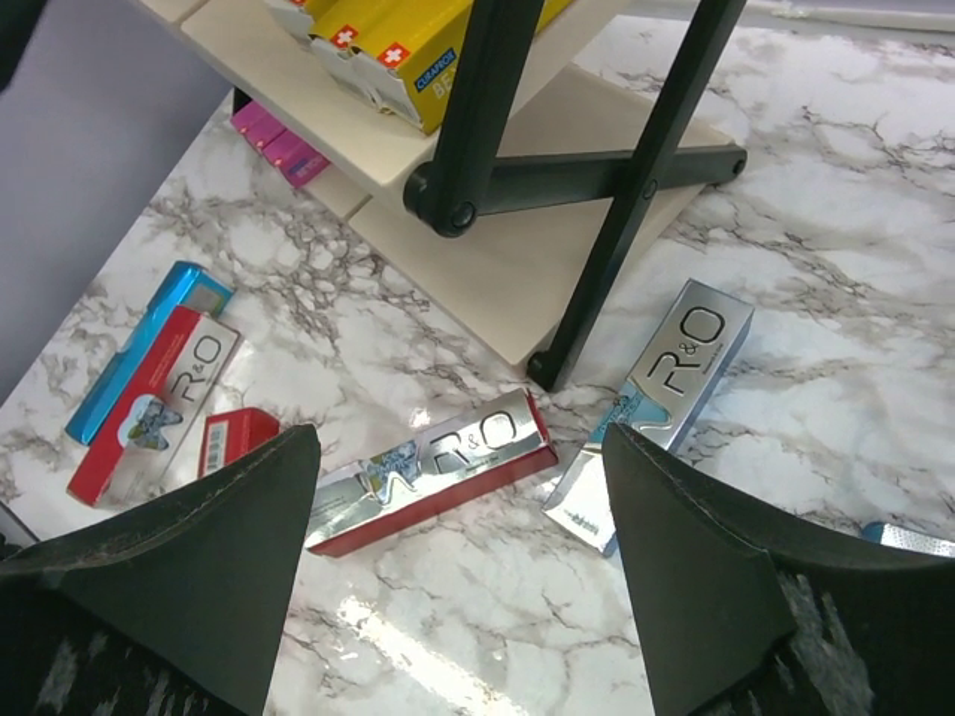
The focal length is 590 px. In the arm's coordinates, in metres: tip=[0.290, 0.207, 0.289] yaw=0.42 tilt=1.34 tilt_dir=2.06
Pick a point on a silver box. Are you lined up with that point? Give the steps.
Silver box: at (702, 334)
Where the gripper would land, going straight down: (602, 566)
Error right in the picture ~ 0.084 m
Error up in the picture ~ 0.133 m
Picture right, in the arm's axes = (cos(yaw), sin(yaw)) = (cos(0.42), sin(0.42)) = (0.913, 0.408)
Picture up, in the arm's axes = (-sin(yaw), cos(yaw)) = (-0.408, 0.913)
Move = error right * picture right + error up * picture up = 0.084 * (0.913, 0.408) + 0.133 * (-0.408, 0.913) = (0.022, 0.156) m
Target = tip + move = (0.290, 0.207) + (0.022, 0.156) = (0.312, 0.363) m
Length of the move = sqrt(0.022**2 + 0.156**2) = 0.158 m
Lined up (within 0.02 m)? 0.158 >= 0.02, so no
